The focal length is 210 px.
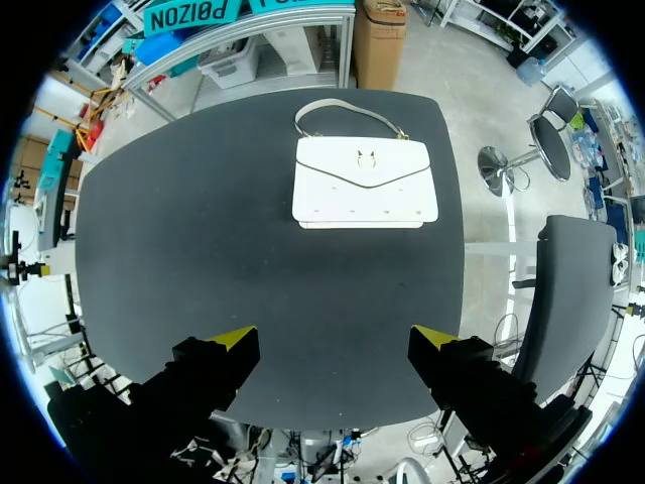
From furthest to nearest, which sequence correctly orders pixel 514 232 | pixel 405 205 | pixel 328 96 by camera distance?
1. pixel 514 232
2. pixel 328 96
3. pixel 405 205

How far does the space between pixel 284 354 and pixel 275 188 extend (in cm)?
28.0

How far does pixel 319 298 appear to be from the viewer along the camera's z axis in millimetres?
329

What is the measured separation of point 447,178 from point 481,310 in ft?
3.889

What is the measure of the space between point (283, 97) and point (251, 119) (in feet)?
0.249

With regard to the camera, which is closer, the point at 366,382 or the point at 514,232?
the point at 366,382

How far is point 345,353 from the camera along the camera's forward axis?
12.96 inches

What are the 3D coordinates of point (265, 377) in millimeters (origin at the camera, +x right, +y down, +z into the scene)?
(-124, 236, 330)

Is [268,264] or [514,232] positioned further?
[514,232]

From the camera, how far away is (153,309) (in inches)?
12.96

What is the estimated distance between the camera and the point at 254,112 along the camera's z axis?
1.070ft

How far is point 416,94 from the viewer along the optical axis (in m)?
1.057

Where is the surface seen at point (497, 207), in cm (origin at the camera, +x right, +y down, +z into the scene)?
(108.7, -28.3, 108.0)

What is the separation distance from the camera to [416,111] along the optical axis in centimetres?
32.6

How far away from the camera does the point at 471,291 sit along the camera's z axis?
42.75 inches

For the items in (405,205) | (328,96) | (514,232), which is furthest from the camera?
(514,232)

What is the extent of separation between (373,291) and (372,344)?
0.301 feet

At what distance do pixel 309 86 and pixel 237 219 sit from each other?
108.0 cm

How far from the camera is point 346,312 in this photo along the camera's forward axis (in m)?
0.329

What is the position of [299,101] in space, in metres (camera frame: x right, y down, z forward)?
(-0.062, -0.279, 0.326)

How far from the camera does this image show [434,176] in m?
0.327

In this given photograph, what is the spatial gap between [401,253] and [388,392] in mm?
265

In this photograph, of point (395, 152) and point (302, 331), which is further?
point (302, 331)
